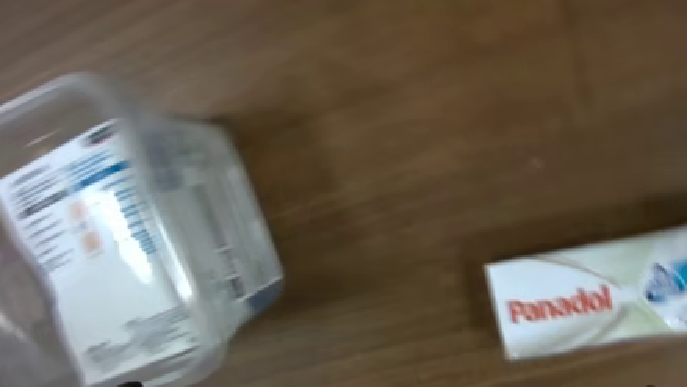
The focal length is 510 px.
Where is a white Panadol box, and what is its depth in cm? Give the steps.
Position in the image: (629, 287)
Endpoints: (617, 240), (633, 339)
Apparent size = √((633 - 617)² + (339 - 240)²) = 100 px
Physical size ≈ 4.7 cm
Distance = focal length · physical size / apparent size = 510 · 4.7 / 100 = 24.0 cm
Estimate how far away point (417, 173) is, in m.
0.28
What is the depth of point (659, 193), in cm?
25.3
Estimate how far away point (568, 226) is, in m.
0.26
